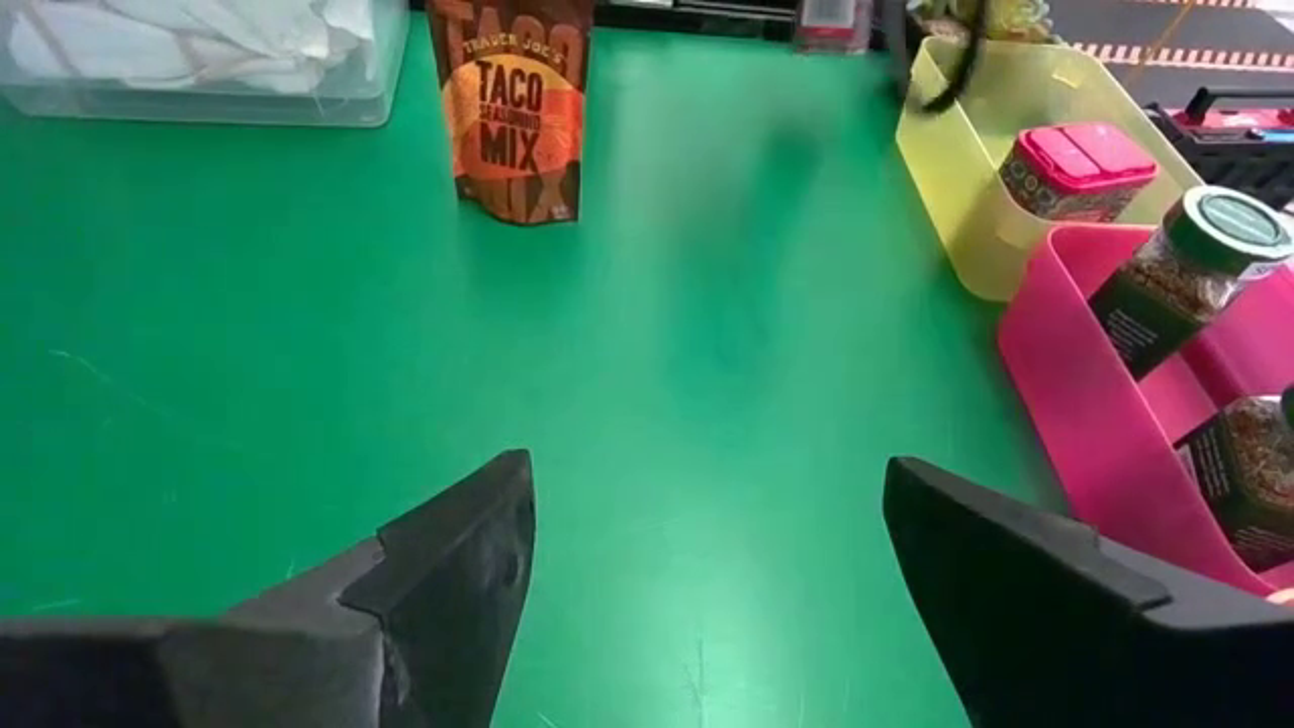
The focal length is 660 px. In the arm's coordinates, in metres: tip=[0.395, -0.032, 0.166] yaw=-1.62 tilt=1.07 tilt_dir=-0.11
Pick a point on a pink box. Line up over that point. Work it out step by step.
Pink box: at (1113, 421)
Spot straight below the gripper: (632, 717)
Gap right in the picture ≈ 0.200 m
Gap up in the picture ≈ 0.109 m
Picture right, in the arm's axes = (cos(yaw), sin(yaw)) = (cos(-1.62), sin(-1.62)) = (-0.049, -0.999)
Picture up, in the arm's axes = (-sin(yaw), cos(yaw)) = (0.999, -0.049)
Move = gap right × picture right + gap up × picture up = 0.200 × (-0.049, -0.999) + 0.109 × (0.999, -0.049) = (0.099, -0.205) m
Target = tip + move = (0.395, -0.032) + (0.099, -0.205) = (0.494, -0.237) m
Distance to move = √(0.099² + (-0.205)²) = 0.228 m
Lined up before moving (within 0.02 m)? 0.228 ≥ 0.02, so no
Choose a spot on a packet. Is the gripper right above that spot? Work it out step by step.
Packet: at (510, 43)
Spot straight below the gripper: (632, 717)
Gap right in the picture ≈ -0.076 m
Gap up in the picture ≈ 0.260 m
Picture right, in the arm's axes = (cos(yaw), sin(yaw)) = (cos(-1.62), sin(-1.62)) = (-0.049, -0.999)
Picture up, in the arm's axes = (-sin(yaw), cos(yaw)) = (0.999, -0.049)
Move = gap right × picture right + gap up × picture up = -0.076 × (-0.049, -0.999) + 0.260 × (0.999, -0.049) = (0.263, 0.063) m
Target = tip + move = (0.395, -0.032) + (0.263, 0.063) = (0.658, 0.031) m
Distance to move = √(0.263² + 0.063²) = 0.270 m
Lined up (within 0.02 m)? 0.270 ≥ 0.02, so no
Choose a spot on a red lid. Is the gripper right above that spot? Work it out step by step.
Red lid: at (1084, 154)
Spot straight below the gripper: (632, 717)
Gap right in the picture ≈ 0.219 m
Gap up in the picture ≈ 0.248 m
Picture right, in the arm's axes = (cos(yaw), sin(yaw)) = (cos(-1.62), sin(-1.62)) = (-0.049, -0.999)
Picture up, in the arm's axes = (-sin(yaw), cos(yaw)) = (0.999, -0.049)
Move = gap right × picture right + gap up × picture up = 0.219 × (-0.049, -0.999) + 0.248 × (0.999, -0.049) = (0.237, -0.231) m
Target = tip + move = (0.395, -0.032) + (0.237, -0.231) = (0.632, -0.263) m
Distance to move = √(0.237² + (-0.231)²) = 0.331 m
Lined up (within 0.02 m)? 0.331 ≥ 0.02, so no
